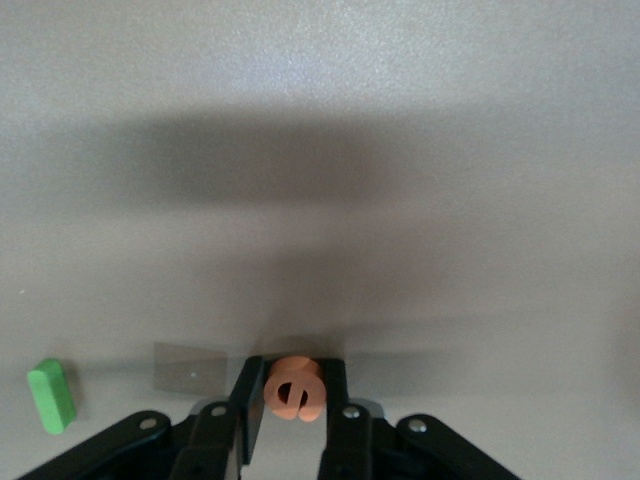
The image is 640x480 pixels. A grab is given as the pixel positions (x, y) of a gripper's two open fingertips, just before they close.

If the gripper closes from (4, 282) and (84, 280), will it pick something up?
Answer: No

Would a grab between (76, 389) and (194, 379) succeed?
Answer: No

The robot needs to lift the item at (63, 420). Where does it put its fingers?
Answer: [[16, 394], [91, 394]]

